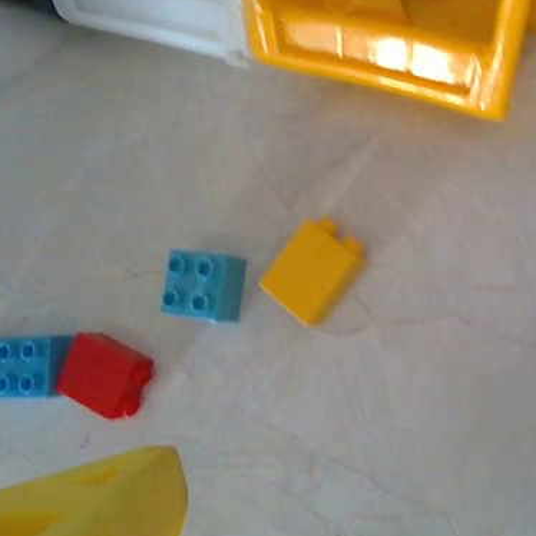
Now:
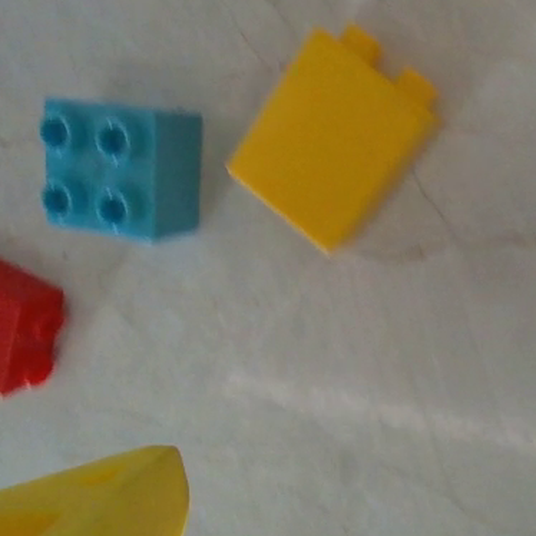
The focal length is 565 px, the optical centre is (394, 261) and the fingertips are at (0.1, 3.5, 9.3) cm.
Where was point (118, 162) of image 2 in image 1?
[205, 279]
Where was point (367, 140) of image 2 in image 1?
[328, 268]
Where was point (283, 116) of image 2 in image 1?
[288, 257]
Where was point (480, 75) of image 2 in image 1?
[386, 241]
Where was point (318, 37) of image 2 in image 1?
[307, 223]
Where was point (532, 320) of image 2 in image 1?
[413, 366]
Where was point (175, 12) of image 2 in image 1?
[239, 211]
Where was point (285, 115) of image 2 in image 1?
[289, 257]
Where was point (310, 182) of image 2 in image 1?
[299, 289]
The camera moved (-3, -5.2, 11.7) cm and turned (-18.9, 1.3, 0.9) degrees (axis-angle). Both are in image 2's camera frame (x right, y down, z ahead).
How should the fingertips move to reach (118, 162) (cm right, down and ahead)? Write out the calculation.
Same point in image 1: (205, 279)
Lens distortion: small
Without the rotation = (205, 279) rotated by (18.9, -1.3, -0.9) degrees = (180, 90)
Parallax in y = 90 − 162 = -72 px
Pixels from centre = 90 − 261 = -171 px
Depth = (focal length × move down − pixels from centre × move ahead) / parallax = (565 × (-5.2) − (-171) × 11.7) / (-72) = (-2938 − (-2000.7)) / (-72) = -937.3 / (-72) = 13.0 cm
Right of the camera = (x − centre x) × depth / focal length = (118 − 394) × 13.0 / 565 = -6.4 cm
Down from the camera = (y − centre y) × depth / focal length = (162 − 261) × 13.0 / 565 = -2.3 cm
From the fingertips = (right, down, depth) − fingertips = (-6.4, -2.3, 13.0) − (0.1, 3.5, 9.3) = (-6.5, -5.8, 3.7) cm
If I closed now, would that point be between the fingertips? no
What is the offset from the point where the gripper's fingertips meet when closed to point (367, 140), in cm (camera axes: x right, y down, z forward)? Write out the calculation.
Same point in image 1: (328, 268)
Lens distortion: small
Without the rotation = (328, 268) rotated by (18.9, -1.3, -0.9) degrees = (310, 76)
Parallax in y = 76 − 140 = -64 px
Pixels from centre = 76 − 261 = -185 px
Depth = (focal length × move down − pixels from centre × move ahead) / parallax = (565 × (-5.2) − (-185) × 11.7) / (-64) = (-2938 − (-2164.5)) / (-64) = -773.5 / (-64) = 12.1 cm
Right of the camera = (x − centre x) × depth / focal length = (367 − 394) × 12.1 / 565 = -0.6 cm
Down from the camera = (y − centre y) × depth / focal length = (140 − 261) × 12.1 / 565 = -2.6 cm
From the fingertips = (right, down, depth) − fingertips = (-0.6, -2.6, 12.1) − (0.1, 3.5, 9.3) = (-0.7, -6.1, 2.8) cm
If I closed now, would that point be between the fingertips? no
